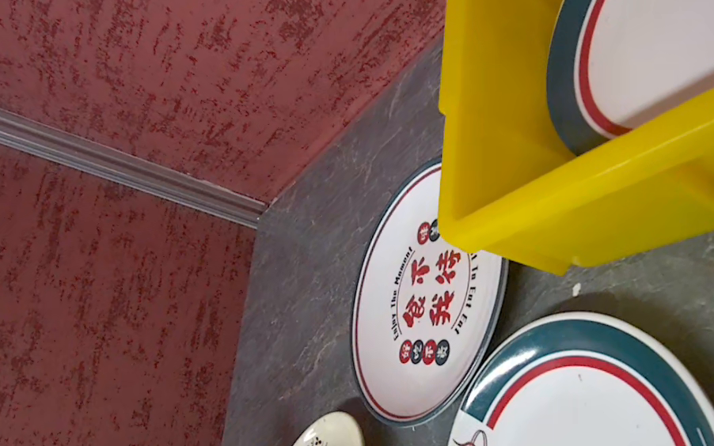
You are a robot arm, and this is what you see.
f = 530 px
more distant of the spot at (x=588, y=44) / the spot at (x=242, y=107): The spot at (x=242, y=107).
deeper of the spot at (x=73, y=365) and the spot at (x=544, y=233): The spot at (x=73, y=365).
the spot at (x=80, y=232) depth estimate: 86 cm.
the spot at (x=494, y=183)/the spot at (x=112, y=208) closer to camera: The spot at (x=494, y=183).
